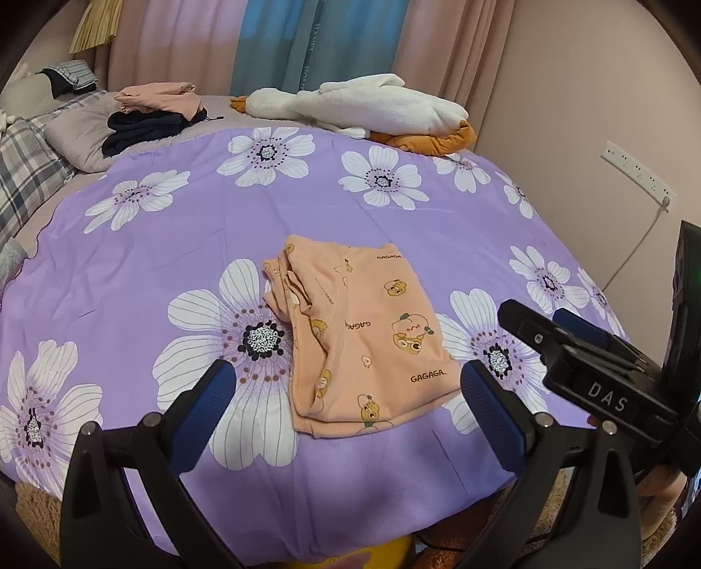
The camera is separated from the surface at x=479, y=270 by 44.6 cm.
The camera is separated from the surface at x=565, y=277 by 51.2 cm.
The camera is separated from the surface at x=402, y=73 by 108.3 cm.
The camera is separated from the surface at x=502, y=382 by 27.8 cm.
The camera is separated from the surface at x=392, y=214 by 52.3 cm.
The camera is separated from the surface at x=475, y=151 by 150.4 cm.
